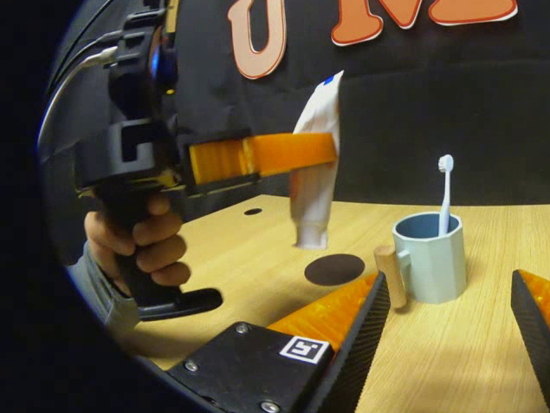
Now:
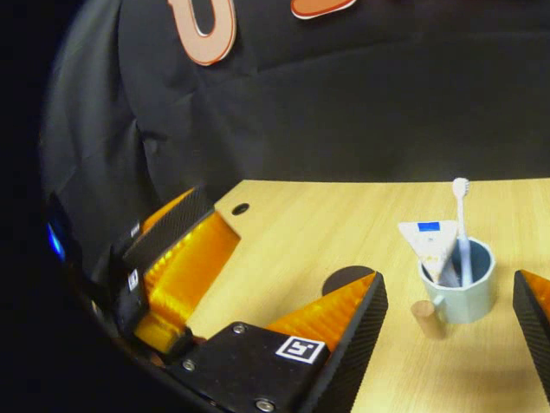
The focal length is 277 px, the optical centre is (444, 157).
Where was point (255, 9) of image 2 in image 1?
[301, 32]
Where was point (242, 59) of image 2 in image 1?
[285, 76]
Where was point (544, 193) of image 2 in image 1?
[533, 213]
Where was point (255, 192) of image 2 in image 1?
[271, 201]
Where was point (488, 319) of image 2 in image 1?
[451, 306]
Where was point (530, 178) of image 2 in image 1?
[521, 200]
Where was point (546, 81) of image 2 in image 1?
[527, 102]
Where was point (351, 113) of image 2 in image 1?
[366, 130]
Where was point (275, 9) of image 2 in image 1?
[318, 34]
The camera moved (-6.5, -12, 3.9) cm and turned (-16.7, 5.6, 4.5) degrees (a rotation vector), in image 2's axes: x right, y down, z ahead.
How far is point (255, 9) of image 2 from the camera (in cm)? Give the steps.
Same point in image 1: (301, 32)
Lens distortion: too large to triangulate
Estimated depth: about 33.8 cm
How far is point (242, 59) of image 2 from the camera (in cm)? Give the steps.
Same point in image 1: (285, 76)
Lens distortion: too large to triangulate
Estimated depth: about 41.7 cm
